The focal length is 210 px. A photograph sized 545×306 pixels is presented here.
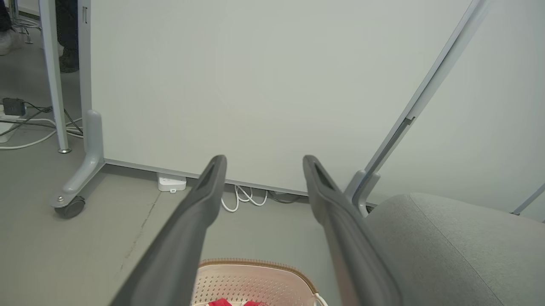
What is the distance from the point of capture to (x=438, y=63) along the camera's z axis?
0.656 metres

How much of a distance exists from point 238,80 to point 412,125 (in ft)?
2.156

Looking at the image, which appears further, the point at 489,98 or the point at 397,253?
the point at 489,98

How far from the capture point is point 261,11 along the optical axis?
0.519m

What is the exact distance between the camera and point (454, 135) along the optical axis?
81.3 cm

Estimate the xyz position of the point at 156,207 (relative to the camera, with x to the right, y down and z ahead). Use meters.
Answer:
(-0.378, 0.197, 0.672)

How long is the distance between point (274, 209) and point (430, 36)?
789 millimetres

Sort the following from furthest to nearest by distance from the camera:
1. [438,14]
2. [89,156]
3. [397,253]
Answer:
[89,156] → [438,14] → [397,253]

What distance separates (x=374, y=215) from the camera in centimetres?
64.2

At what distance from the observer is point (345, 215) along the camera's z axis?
69 mm

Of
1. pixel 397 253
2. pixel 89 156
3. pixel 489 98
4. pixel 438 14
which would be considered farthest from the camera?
pixel 489 98

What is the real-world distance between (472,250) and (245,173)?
647 millimetres

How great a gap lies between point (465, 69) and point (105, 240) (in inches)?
47.79

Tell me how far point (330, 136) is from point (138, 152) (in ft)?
2.142

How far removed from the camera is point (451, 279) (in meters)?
0.398

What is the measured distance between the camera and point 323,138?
0.745 meters

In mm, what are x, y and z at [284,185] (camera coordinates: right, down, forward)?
(51, 153, 834)

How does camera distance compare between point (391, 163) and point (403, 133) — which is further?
point (391, 163)

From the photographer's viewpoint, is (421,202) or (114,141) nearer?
(421,202)

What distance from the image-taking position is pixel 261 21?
20.87 inches

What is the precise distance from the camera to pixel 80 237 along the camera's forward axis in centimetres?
51.6

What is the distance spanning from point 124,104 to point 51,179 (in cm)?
35.4

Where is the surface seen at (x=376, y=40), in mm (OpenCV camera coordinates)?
(303, -312, 591)
